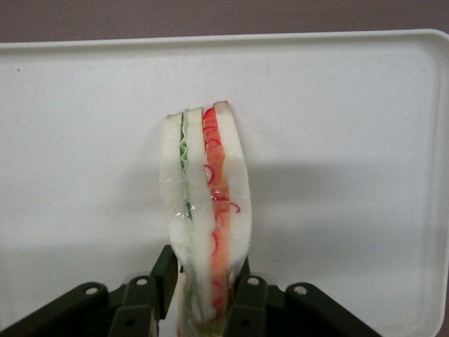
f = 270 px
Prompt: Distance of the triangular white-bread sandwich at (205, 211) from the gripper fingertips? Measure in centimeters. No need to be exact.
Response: Close to 4 centimeters.

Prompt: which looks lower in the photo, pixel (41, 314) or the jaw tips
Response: Pixel (41, 314) is lower in the photo.

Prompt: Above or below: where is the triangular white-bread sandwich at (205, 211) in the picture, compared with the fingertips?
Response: The triangular white-bread sandwich at (205, 211) appears above the fingertips in the picture.

